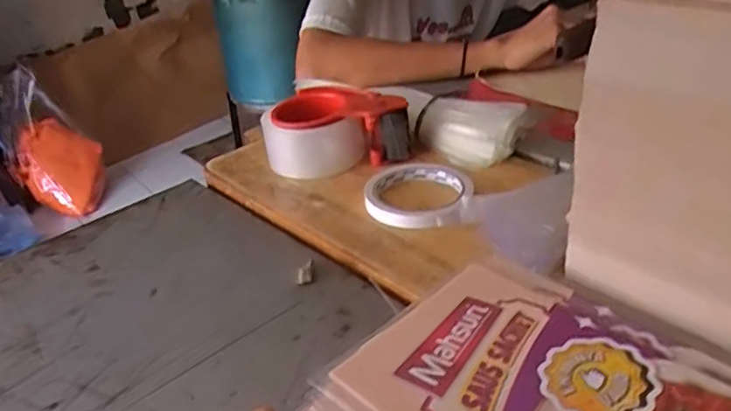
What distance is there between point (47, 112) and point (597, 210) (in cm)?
244.3

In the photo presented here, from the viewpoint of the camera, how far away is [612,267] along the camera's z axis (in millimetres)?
350

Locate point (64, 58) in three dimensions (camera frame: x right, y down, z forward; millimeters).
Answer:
(-1278, -625, 2568)

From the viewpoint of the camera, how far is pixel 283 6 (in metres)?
1.988

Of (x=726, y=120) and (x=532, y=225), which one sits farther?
(x=532, y=225)

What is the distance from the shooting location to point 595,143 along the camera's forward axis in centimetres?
32.5

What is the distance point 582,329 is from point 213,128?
8.329 ft

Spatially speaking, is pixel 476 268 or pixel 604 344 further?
pixel 476 268

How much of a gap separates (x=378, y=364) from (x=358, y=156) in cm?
33.7

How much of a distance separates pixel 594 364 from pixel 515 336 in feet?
0.138

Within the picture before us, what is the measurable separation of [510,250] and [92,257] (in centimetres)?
35.5

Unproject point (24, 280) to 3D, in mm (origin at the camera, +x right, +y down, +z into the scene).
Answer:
(-290, 64, 515)

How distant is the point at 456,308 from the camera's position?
0.352 m

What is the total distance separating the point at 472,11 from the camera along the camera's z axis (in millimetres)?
1090

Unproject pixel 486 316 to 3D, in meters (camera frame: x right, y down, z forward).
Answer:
(0.069, 0.063, 0.344)

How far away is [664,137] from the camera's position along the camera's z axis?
0.302 m

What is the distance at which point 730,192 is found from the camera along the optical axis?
29.0 centimetres

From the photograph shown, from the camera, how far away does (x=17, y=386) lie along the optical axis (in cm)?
39.9

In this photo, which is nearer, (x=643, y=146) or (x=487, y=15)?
(x=643, y=146)

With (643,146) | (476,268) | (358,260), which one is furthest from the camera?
(358,260)

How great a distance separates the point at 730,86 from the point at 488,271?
0.542 feet

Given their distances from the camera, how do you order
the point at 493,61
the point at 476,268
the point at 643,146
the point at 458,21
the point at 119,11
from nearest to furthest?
the point at 643,146
the point at 476,268
the point at 493,61
the point at 458,21
the point at 119,11

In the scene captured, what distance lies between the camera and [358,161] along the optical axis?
62.9 centimetres
